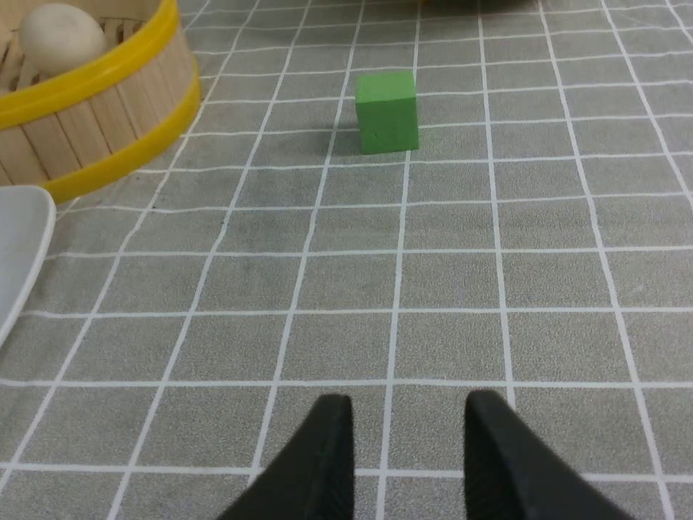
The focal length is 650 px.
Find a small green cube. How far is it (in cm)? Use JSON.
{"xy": [386, 92], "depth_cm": 37.3}
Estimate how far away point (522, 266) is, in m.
0.309
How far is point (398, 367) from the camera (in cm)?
27.2
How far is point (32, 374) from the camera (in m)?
0.287
